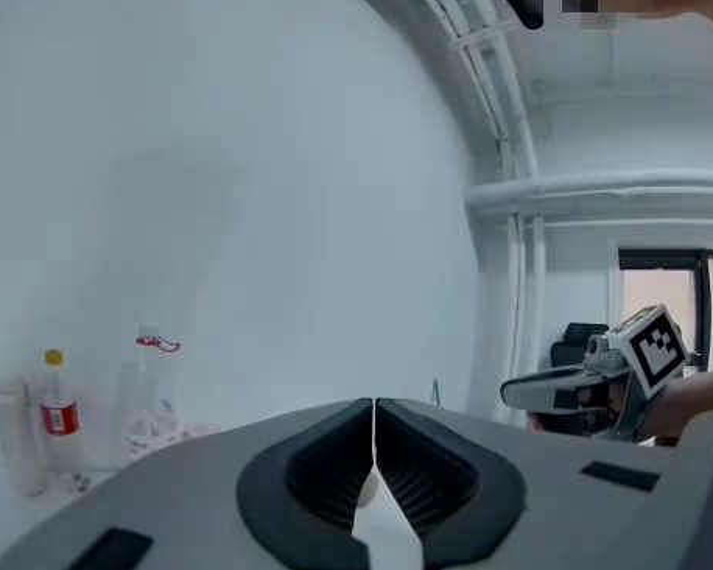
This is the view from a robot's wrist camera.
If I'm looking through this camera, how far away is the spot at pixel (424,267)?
Approximately 113.2 centimetres.
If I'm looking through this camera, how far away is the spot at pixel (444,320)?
Approximately 132.6 centimetres.
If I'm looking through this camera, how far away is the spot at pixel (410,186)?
Approximately 103.4 centimetres.
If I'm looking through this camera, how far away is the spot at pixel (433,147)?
Approximately 124.5 centimetres.
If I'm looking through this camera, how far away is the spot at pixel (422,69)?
Approximately 119.1 centimetres.
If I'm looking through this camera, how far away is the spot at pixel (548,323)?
Approximately 147.4 centimetres.
